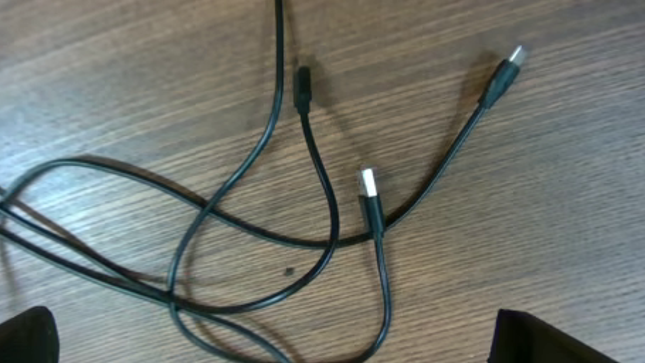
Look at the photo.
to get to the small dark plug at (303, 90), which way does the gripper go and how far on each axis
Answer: Right 0.009m, up 0.017m, forward 0.124m.
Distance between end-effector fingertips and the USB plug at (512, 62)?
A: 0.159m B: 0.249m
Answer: A
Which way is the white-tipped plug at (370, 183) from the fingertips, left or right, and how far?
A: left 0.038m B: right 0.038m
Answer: B
